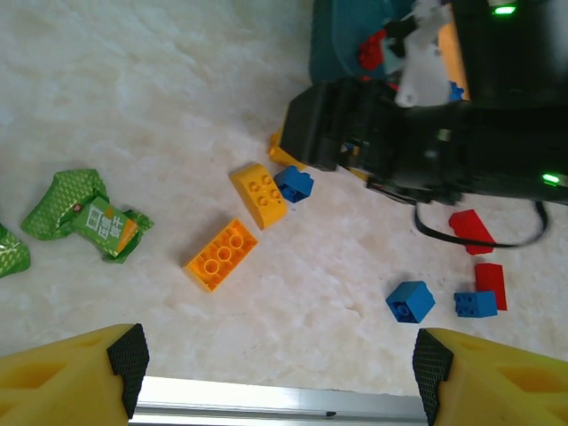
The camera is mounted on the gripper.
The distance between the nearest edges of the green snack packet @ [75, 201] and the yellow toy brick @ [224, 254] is 41 millimetres.
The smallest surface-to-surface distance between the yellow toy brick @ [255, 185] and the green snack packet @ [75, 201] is 87 millimetres.
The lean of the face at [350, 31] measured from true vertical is 89 degrees.
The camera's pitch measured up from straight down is 31 degrees.
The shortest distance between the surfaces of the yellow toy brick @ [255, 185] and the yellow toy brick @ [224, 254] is 19 millimetres.
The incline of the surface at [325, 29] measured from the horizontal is 87 degrees.
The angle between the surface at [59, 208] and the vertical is 76 degrees.
